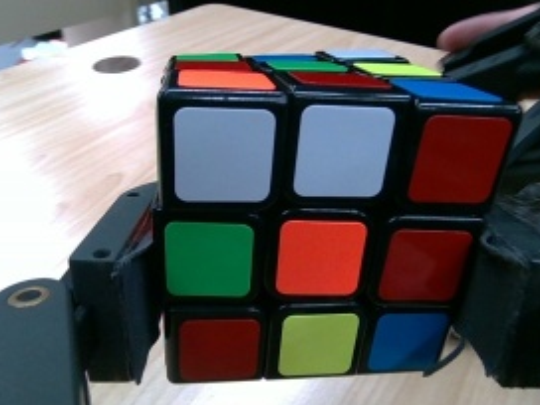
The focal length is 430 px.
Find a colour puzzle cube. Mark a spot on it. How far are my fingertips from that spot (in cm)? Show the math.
Where the fingertips would meet: at (290, 235), depth: about 11.4 cm
Colour puzzle cube: at (332, 149), depth: about 7.2 cm
Forward = object depth - fingertip depth = 7.2 - 11.4 = -4.2 cm
Right of the fingertips: about 0.4 cm
Down from the fingertips: about -1.7 cm
Total distance = sqrt(forward^2 + right^2 + down^2) = sqrt((-4.2)^2 + 0.4^2 + (-1.7)^2) = 4.5 cm
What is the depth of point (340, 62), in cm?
9.7
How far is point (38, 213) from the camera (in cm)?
26.1
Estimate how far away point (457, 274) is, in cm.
8.3
